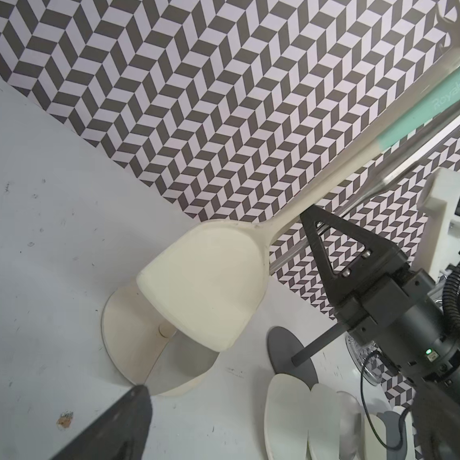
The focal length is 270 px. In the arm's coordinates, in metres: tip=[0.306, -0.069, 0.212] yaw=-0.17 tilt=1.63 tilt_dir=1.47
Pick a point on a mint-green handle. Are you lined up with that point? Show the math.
Mint-green handle: pixel (448, 92)
Where the gripper would land if it went straight down: below the picture
Error right in the picture ≈ 0.011 m
Error up in the picture ≈ 0.130 m
Picture right, in the arm's axes = (cos(yaw), sin(yaw)) = (cos(-0.17), sin(-0.17)) = (0.986, -0.169)
Picture up, in the arm's axes = (-sin(yaw), cos(yaw)) = (0.169, 0.986)
Move = error right × picture right + error up × picture up = 0.011 × (0.986, -0.169) + 0.130 × (0.169, 0.986) = (0.033, 0.126) m
Target = tip + move = (0.306, -0.069) + (0.033, 0.126) = (0.339, 0.057) m
Length of the move = √(0.033² + 0.126²) = 0.130 m
Lined up (within 0.02 m)? 0.130 ≥ 0.02, so no
